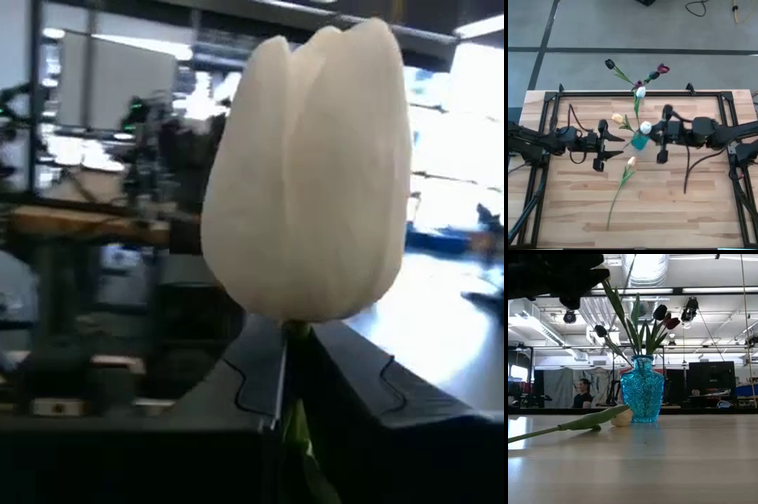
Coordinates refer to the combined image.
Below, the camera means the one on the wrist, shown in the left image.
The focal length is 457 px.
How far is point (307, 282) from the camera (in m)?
0.086
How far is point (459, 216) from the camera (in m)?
4.887
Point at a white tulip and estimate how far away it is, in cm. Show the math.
Location: (309, 167)
Edge pixels: (214, 162), (408, 175)
Size in pixels = √((408 − 214)² + (175 − 162)²) = 194 px
Actual size ≈ 3.7 cm
Depth = focal length × actual size / size in pixels = 457 × 3.7 / 194 = 8.7 cm
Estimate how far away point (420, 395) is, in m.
0.064
